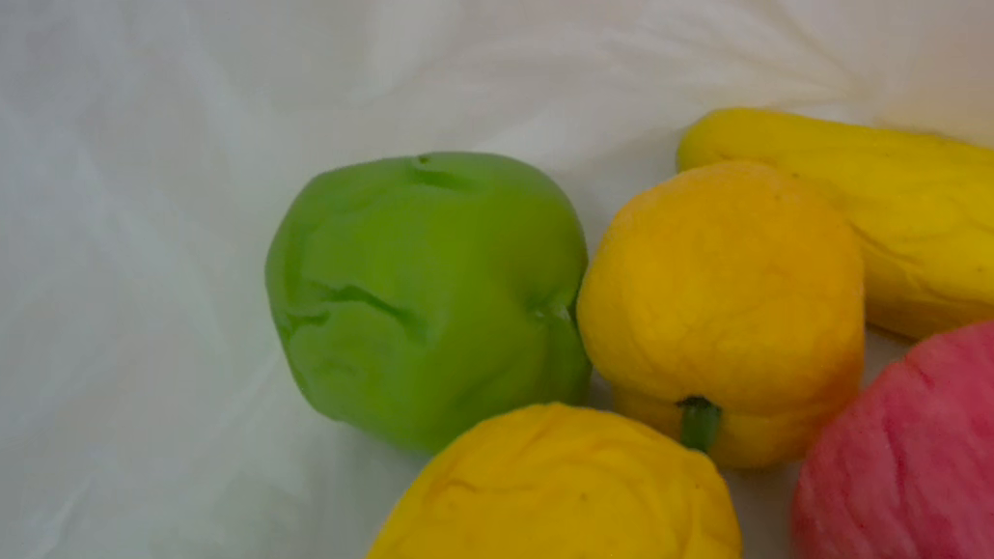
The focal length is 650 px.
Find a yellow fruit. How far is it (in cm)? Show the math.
Pixel: (987, 239)
Edge pixels: (903, 334), (933, 135)
Apparent span = sqrt((933 - 903)**2 + (334 - 135)**2) = 201 px
Real span ~ 4.8 cm
Depth = focal length * real span / apparent span = 650 * 4.8 / 201 = 15.5 cm
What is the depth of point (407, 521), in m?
0.099
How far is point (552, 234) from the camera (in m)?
0.148
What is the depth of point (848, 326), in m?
0.133
